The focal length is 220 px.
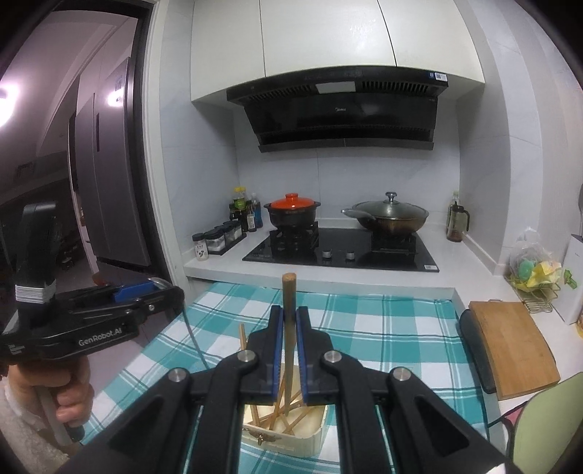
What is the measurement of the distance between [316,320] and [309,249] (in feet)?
1.22

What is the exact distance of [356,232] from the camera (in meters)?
1.06

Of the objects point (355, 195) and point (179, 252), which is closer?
point (179, 252)

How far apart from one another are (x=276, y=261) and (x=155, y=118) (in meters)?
0.74

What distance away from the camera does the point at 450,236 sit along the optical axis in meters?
0.89

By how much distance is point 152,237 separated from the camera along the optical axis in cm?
77.5

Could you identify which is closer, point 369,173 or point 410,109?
point 410,109

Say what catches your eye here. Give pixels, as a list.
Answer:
- wooden chopstick (289, 288)

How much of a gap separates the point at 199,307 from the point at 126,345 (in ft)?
4.65

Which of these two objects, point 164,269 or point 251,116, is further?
point 251,116

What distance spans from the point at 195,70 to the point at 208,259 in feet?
2.93

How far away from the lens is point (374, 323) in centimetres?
55.1

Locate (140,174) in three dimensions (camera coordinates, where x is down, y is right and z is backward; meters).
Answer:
(-0.293, -0.555, -0.676)

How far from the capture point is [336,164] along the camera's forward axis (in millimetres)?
1073

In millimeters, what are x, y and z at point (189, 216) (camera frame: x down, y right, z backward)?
(-158, -425, -898)

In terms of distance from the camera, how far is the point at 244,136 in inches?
45.60

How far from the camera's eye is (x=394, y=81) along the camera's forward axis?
553 millimetres

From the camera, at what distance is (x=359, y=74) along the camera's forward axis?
1.881ft
